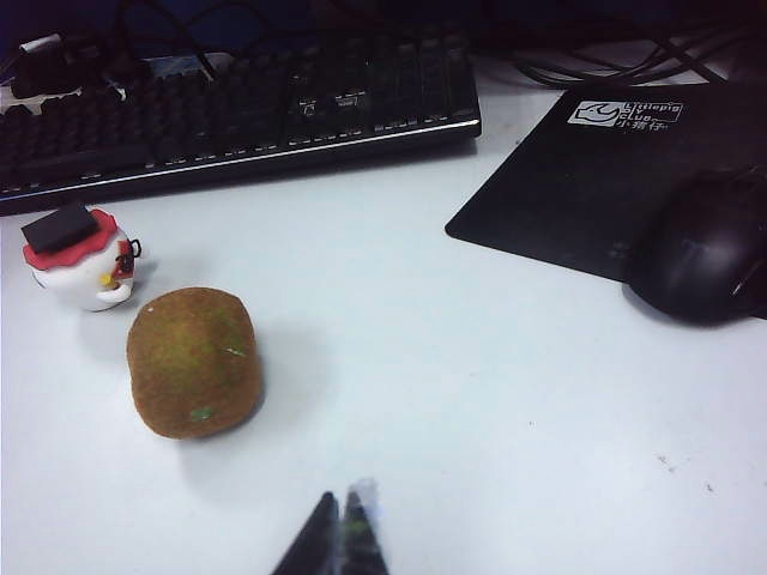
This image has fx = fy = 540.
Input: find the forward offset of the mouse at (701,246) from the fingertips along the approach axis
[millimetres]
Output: Around 162 millimetres to go.
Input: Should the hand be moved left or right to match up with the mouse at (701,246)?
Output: Pretty sure it's right.
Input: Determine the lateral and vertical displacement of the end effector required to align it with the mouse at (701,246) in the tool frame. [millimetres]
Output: You'd move 147 millimetres to the right and 33 millimetres down.
